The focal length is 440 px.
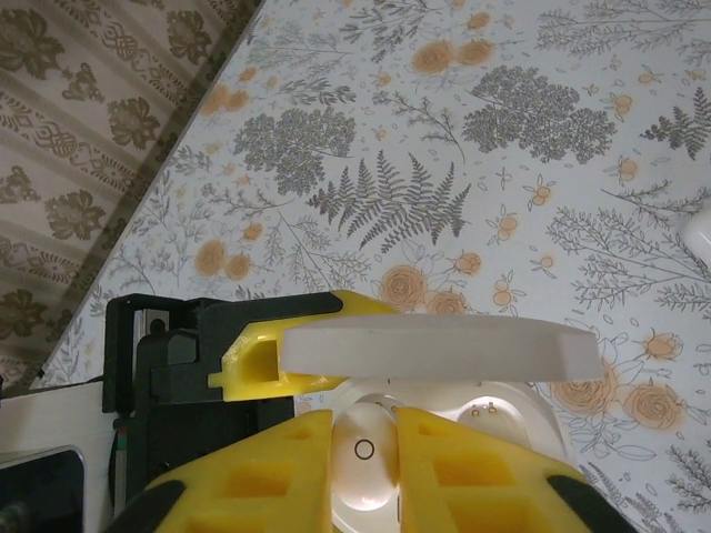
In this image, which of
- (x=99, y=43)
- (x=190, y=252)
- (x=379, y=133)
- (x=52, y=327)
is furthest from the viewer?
(x=52, y=327)

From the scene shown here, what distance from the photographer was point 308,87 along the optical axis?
1.596ft

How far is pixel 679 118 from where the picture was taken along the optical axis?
0.321 meters

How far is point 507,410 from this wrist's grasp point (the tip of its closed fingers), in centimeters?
3.2

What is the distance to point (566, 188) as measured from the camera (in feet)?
1.106

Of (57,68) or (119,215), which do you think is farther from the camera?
(119,215)

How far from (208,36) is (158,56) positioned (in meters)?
0.084

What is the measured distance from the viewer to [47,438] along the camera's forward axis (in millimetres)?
111

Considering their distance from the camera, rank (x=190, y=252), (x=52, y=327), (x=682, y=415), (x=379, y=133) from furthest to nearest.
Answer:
(x=52, y=327) → (x=190, y=252) → (x=379, y=133) → (x=682, y=415)

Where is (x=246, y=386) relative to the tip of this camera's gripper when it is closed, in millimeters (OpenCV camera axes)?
(-30, -5, 17)

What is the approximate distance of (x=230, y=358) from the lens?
111 millimetres

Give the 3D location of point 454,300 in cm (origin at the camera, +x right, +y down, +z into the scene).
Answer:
(7.6, 2.7, 34.2)

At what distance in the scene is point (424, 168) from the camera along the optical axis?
1.287 ft

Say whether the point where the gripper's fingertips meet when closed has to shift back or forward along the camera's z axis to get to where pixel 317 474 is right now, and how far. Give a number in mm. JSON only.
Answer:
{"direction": "back", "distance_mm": 28}

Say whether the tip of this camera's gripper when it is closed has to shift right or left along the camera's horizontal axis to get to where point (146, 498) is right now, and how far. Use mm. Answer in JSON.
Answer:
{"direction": "left", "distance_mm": 31}

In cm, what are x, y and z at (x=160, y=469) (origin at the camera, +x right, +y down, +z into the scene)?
(-5.3, 5.5, 11.6)

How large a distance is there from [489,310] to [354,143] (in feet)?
0.700

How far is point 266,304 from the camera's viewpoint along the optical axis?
0.115 metres

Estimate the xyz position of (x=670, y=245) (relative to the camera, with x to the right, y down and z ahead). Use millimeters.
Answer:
(215, -14, 296)

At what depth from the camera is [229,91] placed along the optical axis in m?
0.539

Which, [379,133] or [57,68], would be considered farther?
[57,68]

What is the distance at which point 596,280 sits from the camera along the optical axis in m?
0.307

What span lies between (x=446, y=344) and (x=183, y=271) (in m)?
0.448

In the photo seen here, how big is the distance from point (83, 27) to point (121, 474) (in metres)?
0.553

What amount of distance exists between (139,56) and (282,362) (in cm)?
60.4

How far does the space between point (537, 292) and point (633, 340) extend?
0.224ft

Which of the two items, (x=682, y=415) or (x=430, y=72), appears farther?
(x=430, y=72)
